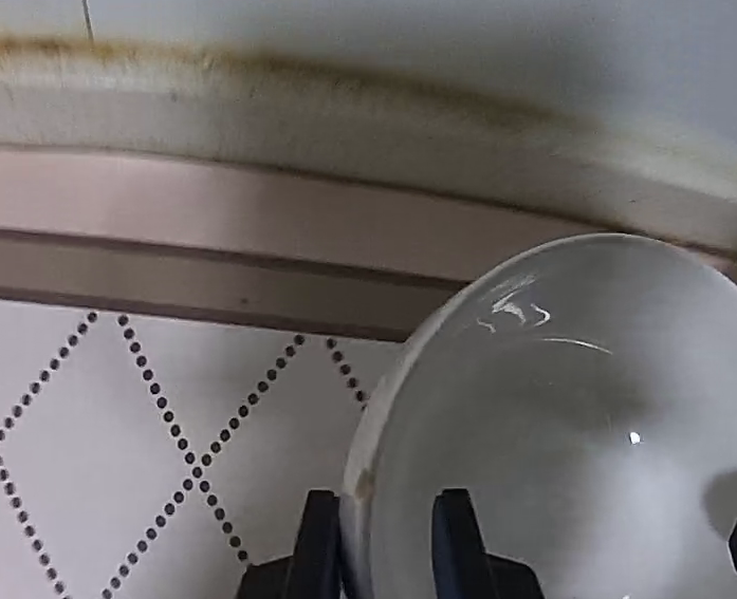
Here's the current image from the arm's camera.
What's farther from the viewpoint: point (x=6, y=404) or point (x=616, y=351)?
point (x=6, y=404)
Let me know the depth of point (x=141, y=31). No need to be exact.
approx. 21 centimetres
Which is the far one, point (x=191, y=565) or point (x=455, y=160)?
point (x=455, y=160)
